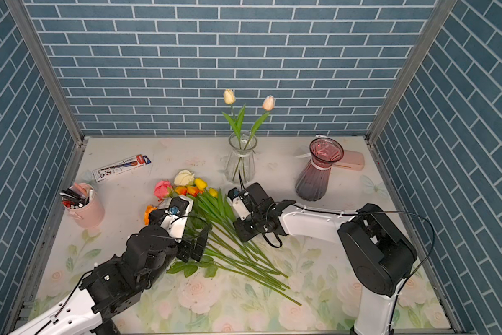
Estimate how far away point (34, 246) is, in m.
0.978
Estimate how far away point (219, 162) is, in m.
1.157
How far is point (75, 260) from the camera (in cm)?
91.0
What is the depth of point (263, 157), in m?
1.161
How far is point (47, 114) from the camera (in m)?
1.067
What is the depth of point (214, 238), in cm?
94.1
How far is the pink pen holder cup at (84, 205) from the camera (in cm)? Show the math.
Opposite edges: (70, 216), (97, 194)
Real span ≈ 9.8 cm
Span in pixels = √((97 − 70)² + (216 − 194)²) = 35 px
Focal length ≈ 310 px
Distance = focal length × real span / span in pixels = 310 × 9.8 / 35 = 86.8 cm
